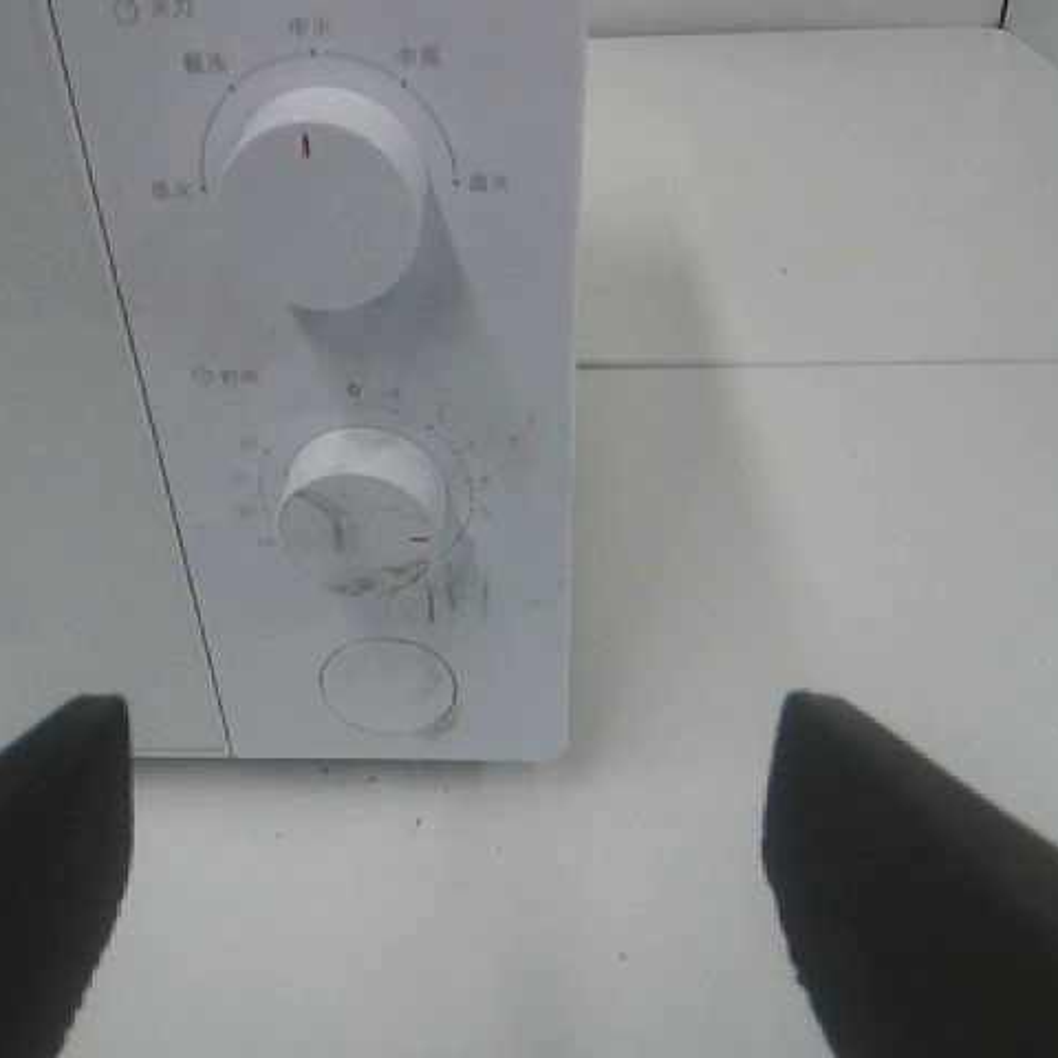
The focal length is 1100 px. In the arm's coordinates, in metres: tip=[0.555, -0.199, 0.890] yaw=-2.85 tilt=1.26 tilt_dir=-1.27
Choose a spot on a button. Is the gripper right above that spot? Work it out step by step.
Button: pixel (389, 686)
Where the gripper would land: below the image
Offset right in the image ≈ -0.017 m
Offset up in the image ≈ 0.118 m
Image right, in the arm's axes = (cos(yaw), sin(yaw)) = (cos(-2.85), sin(-2.85)) = (-0.958, -0.287)
Image up, in the arm's axes = (-sin(yaw), cos(yaw)) = (0.287, -0.958)
Move = offset right × image right + offset up × image up = -0.017 × (-0.958, -0.287) + 0.118 × (0.287, -0.958) = (0.050, -0.108) m
Goal = tip + move = (0.555, -0.199) + (0.050, -0.108) = (0.605, -0.307) m
Length of the move = √(0.050² + (-0.108)²) = 0.119 m
Lined up (within 0.02 m)? 0.119 ≥ 0.02, so no
